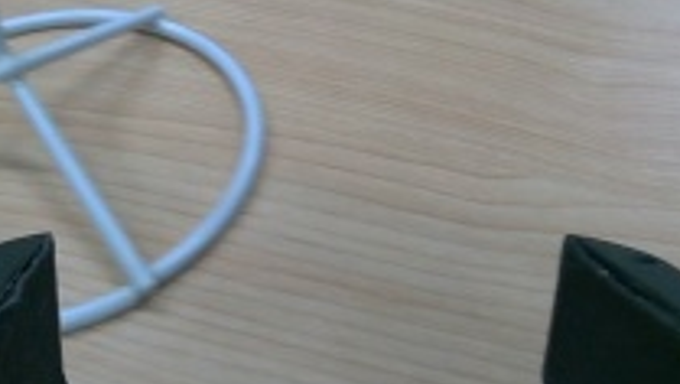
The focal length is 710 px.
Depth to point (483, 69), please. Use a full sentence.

Point (483, 69) sits 238 millimetres from the camera.

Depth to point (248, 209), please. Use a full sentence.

Point (248, 209) sits 194 millimetres from the camera.

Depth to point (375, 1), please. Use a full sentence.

Point (375, 1) sits 263 millimetres from the camera.

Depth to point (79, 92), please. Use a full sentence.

Point (79, 92) sits 225 millimetres from the camera.

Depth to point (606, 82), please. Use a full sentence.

Point (606, 82) sits 235 millimetres from the camera.

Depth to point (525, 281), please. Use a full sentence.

Point (525, 281) sits 183 millimetres from the camera.

